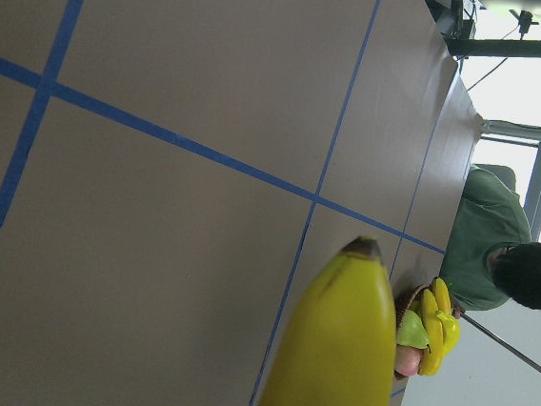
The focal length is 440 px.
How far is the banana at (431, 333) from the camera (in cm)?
94.0
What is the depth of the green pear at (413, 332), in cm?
90.8
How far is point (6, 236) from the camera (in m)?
0.301
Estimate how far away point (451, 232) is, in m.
1.316
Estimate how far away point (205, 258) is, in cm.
46.6
